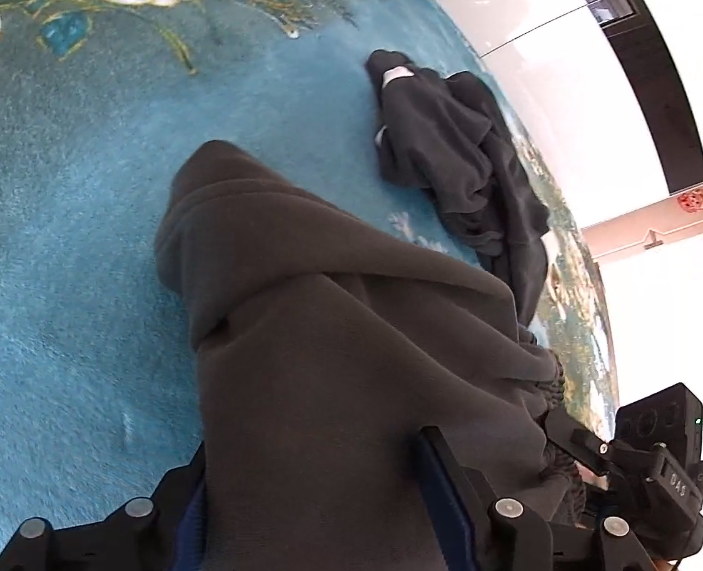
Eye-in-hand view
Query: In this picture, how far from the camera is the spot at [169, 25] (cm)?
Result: Approximately 21 cm.
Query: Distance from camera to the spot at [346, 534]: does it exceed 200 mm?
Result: No.
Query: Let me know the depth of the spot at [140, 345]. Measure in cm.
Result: Approximately 14 cm.
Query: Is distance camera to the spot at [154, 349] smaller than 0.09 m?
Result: No.
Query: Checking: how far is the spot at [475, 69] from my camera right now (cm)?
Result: Approximately 96 cm.
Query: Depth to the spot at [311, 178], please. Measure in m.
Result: Approximately 0.26 m.
